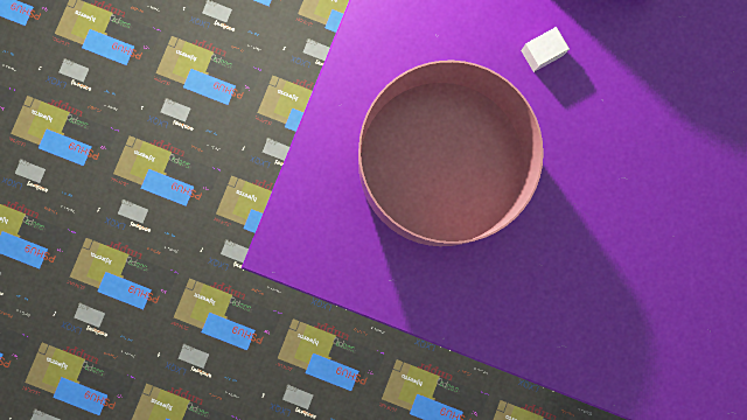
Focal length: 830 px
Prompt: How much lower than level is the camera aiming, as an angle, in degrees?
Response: 85 degrees

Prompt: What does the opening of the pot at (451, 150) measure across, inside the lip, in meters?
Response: 0.174 m

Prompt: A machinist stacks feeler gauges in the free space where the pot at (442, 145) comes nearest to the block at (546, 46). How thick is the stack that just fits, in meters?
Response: 0.052 m

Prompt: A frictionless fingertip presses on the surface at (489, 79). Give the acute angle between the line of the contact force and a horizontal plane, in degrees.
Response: 0 degrees

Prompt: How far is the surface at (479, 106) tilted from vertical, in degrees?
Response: 90 degrees

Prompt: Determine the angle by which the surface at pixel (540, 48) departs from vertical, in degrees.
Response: 90 degrees

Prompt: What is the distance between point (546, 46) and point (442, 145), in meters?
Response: 0.149 m

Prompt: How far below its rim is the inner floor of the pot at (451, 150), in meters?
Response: 0.082 m

